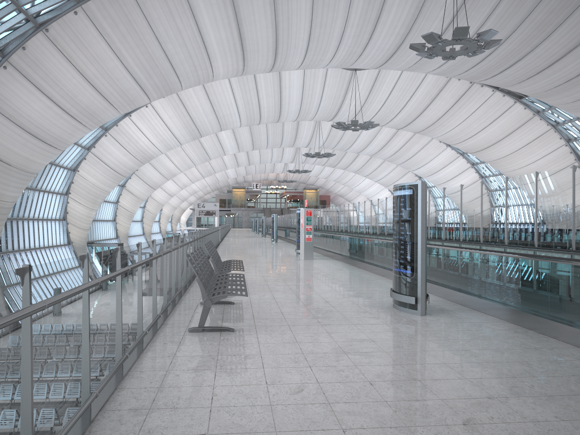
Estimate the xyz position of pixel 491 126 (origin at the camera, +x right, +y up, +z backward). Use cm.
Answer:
(1905, 860, -4751)

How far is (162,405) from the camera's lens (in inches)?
138

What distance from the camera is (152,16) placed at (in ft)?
80.9

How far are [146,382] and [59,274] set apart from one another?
1.49 meters

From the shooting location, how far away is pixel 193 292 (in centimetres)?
922

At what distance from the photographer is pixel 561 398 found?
12.2 ft

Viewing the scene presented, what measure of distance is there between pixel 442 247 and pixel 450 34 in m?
23.9

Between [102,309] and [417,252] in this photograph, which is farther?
[417,252]

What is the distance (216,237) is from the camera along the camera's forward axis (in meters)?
27.5

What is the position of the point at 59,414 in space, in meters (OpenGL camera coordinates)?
(-1.35, -1.16, -2.95)

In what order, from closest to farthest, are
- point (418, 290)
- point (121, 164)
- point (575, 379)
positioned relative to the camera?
point (575, 379) < point (418, 290) < point (121, 164)

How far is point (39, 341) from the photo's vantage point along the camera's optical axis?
2.64 m

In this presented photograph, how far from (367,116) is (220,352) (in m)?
46.8

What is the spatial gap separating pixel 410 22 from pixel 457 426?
28314mm

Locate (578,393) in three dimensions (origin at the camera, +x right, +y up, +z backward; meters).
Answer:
(2.19, -1.34, -3.81)

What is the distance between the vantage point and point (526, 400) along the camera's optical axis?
12.0 feet

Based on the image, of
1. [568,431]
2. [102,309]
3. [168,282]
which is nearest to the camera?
[568,431]

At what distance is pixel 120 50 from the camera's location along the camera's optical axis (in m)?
25.7

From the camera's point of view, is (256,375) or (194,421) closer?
(194,421)

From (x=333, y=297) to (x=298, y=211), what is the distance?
1090 centimetres

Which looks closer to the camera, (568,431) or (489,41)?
(568,431)

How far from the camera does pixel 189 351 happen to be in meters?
5.00

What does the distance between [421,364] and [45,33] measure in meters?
24.7
